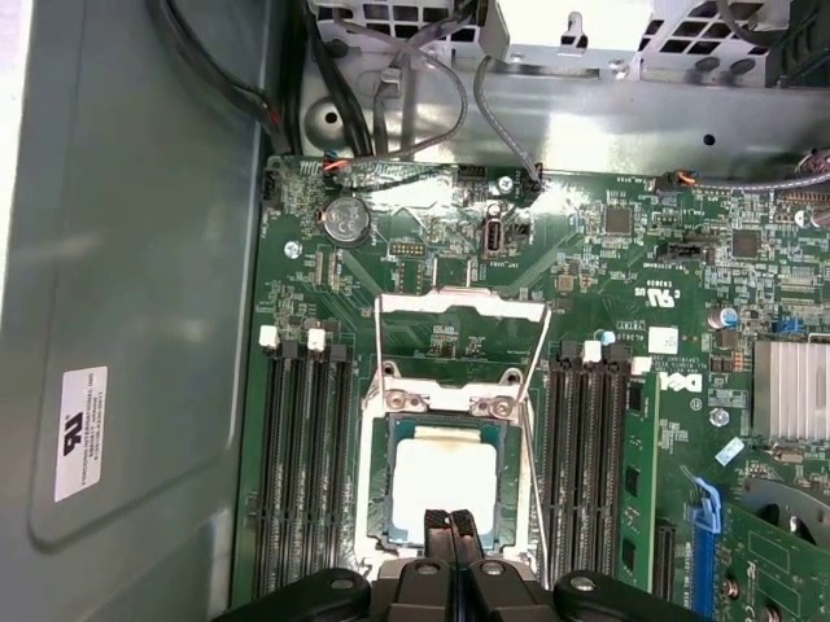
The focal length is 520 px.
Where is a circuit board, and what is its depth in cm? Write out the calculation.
Location: (638, 268)
Endpoints: (248, 380), (751, 396)
Size in the image = √((751 - 248)² + (396 - 380)²) = 503 px
Physical size ≈ 22.4 cm
Depth = focal length × physical size / size in the image = 520 × 22.4 / 503 = 23.2 cm
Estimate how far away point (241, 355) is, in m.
0.226
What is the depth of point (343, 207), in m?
0.229
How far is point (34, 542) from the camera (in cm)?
11.0
